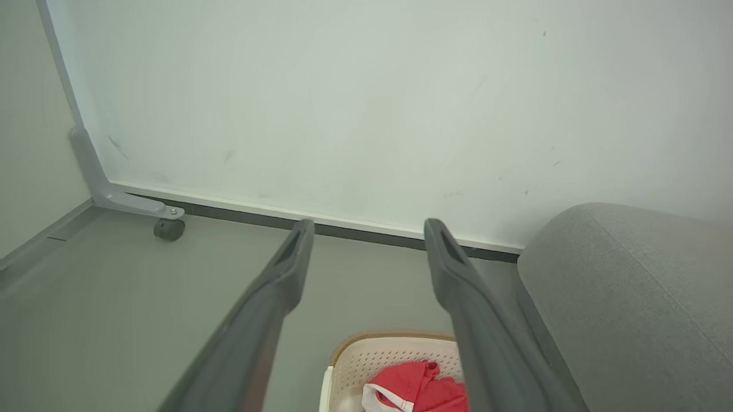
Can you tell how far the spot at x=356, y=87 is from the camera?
57.7 centimeters
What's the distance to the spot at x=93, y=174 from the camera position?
58.9 centimeters
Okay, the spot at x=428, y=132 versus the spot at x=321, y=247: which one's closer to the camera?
the spot at x=428, y=132
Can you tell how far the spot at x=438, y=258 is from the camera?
9.3 centimeters
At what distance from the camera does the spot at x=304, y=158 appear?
66.6 centimeters
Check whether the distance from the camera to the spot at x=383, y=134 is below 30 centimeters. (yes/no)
no
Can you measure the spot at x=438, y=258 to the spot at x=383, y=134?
58.2 centimeters
